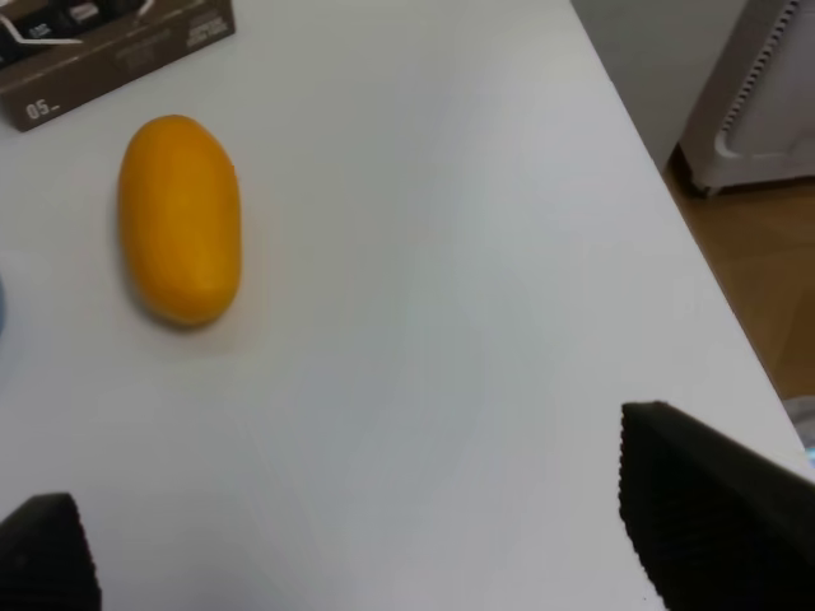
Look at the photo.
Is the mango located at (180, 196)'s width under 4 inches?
Yes
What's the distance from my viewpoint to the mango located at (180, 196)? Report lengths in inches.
15 inches
